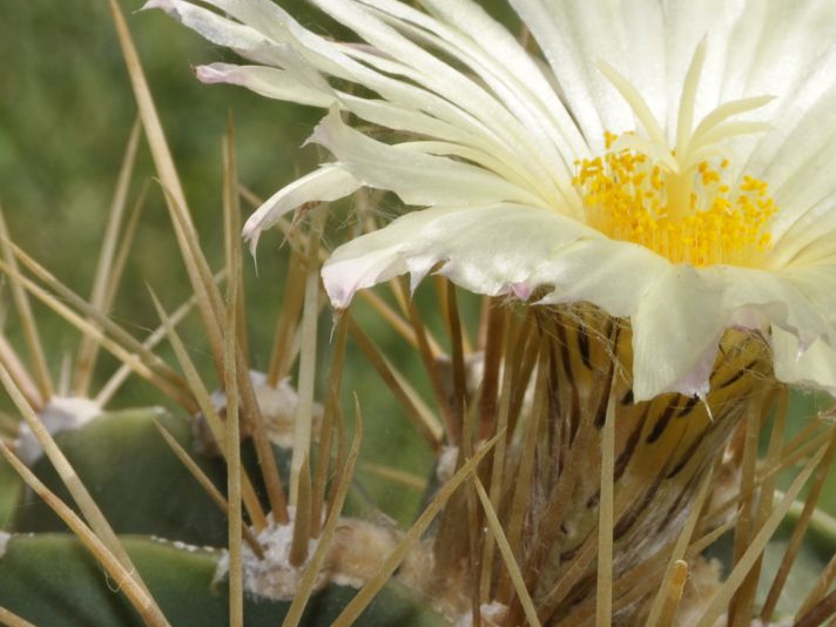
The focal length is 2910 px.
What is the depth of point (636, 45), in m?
0.23
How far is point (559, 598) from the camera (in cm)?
20.7
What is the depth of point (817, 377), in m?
0.18
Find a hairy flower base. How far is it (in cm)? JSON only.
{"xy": [567, 464], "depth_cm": 20.5}
